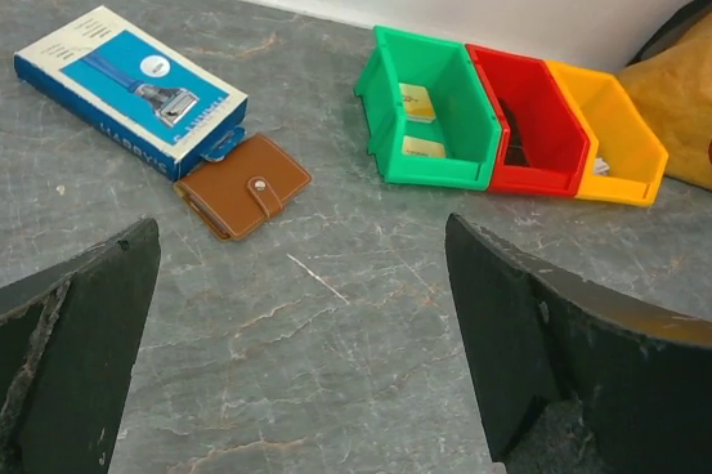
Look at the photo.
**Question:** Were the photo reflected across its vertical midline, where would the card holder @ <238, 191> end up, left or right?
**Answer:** Right

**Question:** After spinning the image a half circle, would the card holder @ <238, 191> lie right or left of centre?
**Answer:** Right

